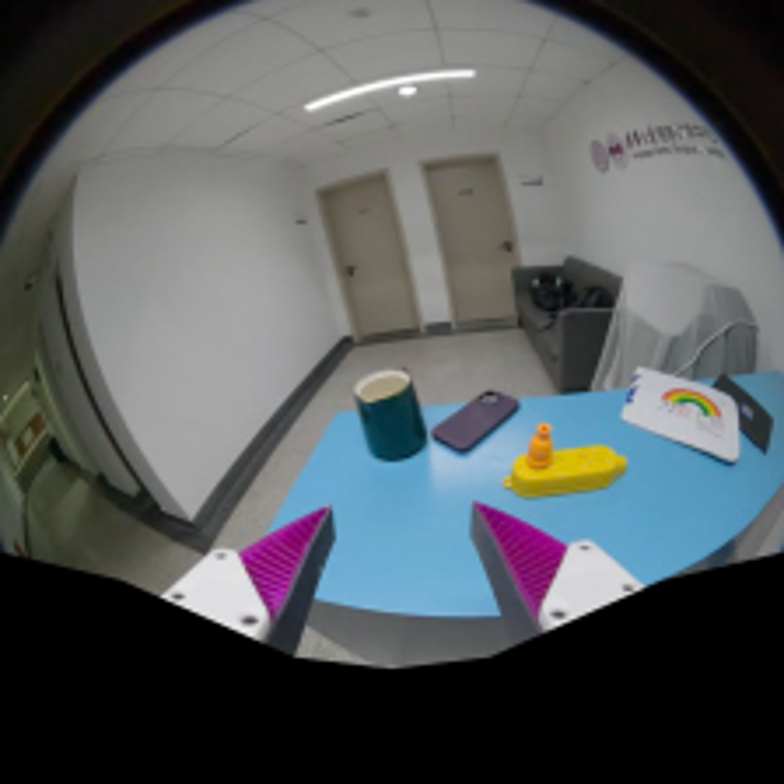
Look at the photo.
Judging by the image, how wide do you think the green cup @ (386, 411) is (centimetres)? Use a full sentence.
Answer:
The physical width of the green cup @ (386, 411) comes out to 8.9 centimetres.
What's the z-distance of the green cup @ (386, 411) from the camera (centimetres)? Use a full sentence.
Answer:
The green cup @ (386, 411) lies at roughly 43.6 centimetres from the camera.
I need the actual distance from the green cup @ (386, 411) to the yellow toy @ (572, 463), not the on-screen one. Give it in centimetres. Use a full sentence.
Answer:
Taking depth into account, the green cup @ (386, 411) and the yellow toy @ (572, 463) are 26.7 centimetres apart.
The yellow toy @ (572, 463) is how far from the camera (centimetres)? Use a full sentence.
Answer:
From where the picture was taken, the yellow toy @ (572, 463) is about 34.0 centimetres away.
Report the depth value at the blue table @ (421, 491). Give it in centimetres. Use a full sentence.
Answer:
The estimated depth of the blue table @ (421, 491) from the camera is 40.8 centimetres.
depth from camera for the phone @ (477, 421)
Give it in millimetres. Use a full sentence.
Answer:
Looking through the camera, the phone @ (477, 421) is about 501 millimetres away.
